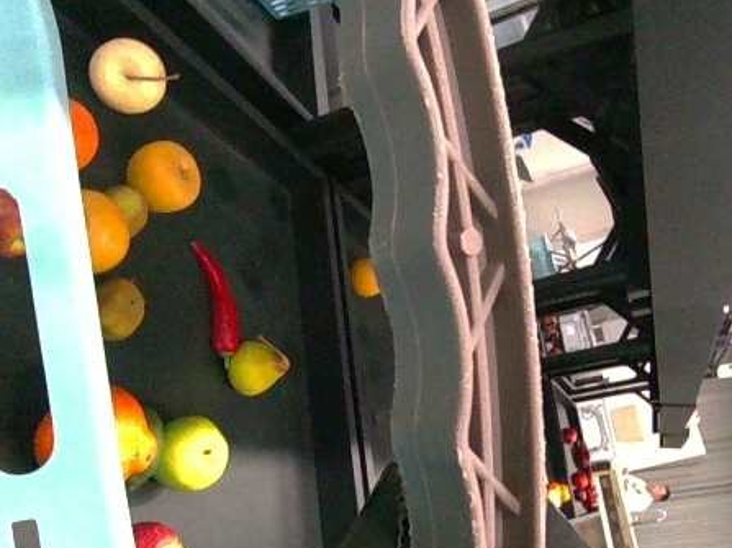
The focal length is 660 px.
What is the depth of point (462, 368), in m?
0.07
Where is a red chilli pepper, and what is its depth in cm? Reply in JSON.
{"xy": [223, 311], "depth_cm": 83.7}
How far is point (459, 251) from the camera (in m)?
0.07
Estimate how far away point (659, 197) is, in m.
0.53
